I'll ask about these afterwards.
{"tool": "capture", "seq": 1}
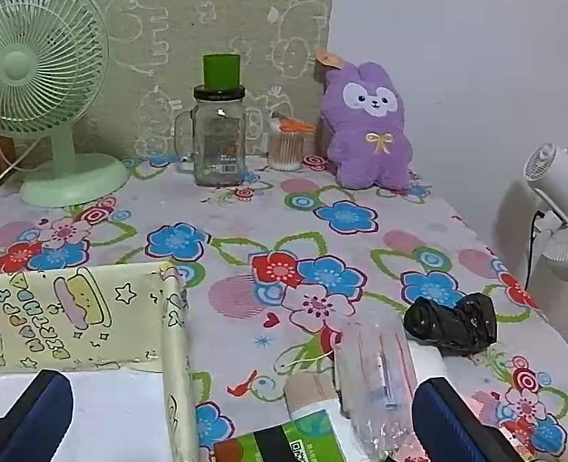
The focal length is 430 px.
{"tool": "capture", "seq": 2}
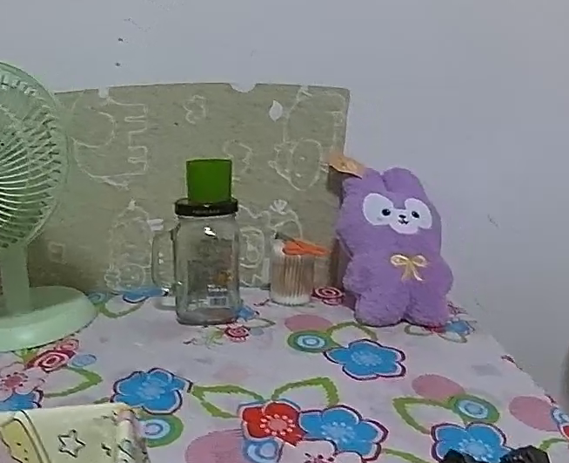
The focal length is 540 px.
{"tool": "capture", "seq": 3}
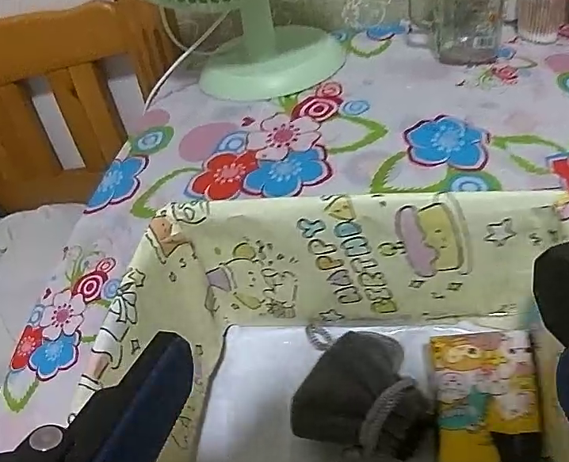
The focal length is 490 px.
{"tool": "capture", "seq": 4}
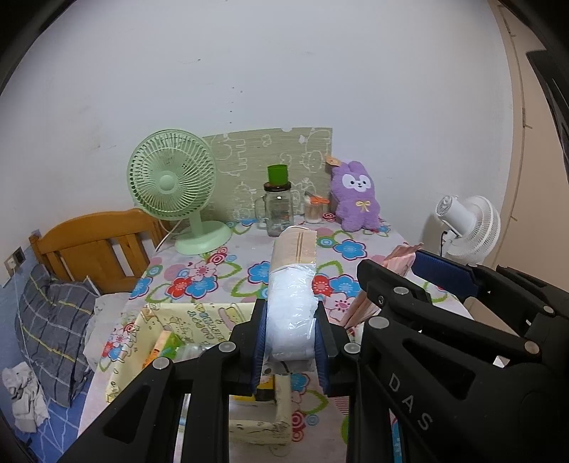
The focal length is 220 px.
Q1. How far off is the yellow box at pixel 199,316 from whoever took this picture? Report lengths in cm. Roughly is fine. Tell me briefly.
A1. The depth is 26 centimeters.

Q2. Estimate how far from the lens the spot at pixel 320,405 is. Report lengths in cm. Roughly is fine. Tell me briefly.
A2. 22 centimeters, roughly.

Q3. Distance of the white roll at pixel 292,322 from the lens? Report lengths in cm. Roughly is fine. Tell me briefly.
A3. It's about 10 centimeters away.

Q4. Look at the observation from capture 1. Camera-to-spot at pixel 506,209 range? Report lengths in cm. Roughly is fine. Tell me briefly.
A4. The spot at pixel 506,209 sits about 89 centimeters away.

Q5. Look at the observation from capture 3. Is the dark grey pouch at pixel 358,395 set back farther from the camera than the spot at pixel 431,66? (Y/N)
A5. N

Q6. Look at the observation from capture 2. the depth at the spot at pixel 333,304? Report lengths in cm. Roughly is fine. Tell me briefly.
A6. Its depth is about 69 centimeters.

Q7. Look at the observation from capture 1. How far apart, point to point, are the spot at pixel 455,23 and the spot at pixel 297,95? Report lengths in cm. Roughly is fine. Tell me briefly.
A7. 33 centimeters or so.

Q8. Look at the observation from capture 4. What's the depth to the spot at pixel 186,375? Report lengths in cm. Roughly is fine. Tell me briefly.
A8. 7 centimeters from the camera.

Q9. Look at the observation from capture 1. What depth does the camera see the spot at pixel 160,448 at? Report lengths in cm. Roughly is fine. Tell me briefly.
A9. 24 centimeters, roughly.

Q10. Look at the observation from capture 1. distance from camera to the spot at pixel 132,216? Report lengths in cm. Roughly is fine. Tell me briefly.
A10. It's 52 centimeters away.

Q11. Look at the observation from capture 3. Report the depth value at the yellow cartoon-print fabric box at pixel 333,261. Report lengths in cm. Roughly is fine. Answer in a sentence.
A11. The yellow cartoon-print fabric box at pixel 333,261 sits about 23 centimeters away.

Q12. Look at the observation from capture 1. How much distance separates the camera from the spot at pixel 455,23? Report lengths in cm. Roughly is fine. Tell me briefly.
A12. It's roughly 67 centimeters from the lens.

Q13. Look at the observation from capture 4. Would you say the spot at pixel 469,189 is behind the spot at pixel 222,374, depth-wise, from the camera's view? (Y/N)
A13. Y

